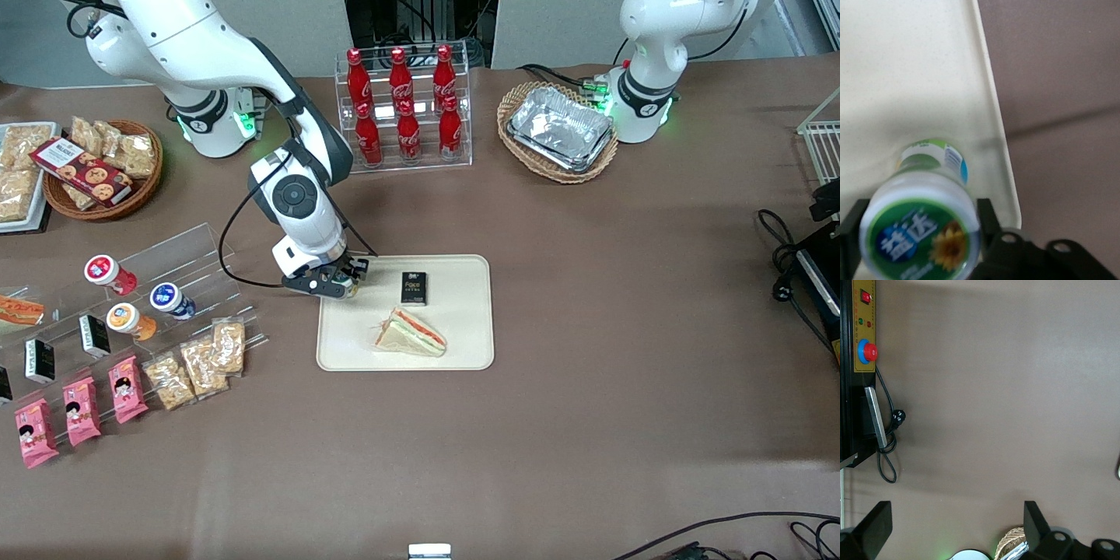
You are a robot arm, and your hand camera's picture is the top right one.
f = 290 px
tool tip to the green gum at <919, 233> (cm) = 3
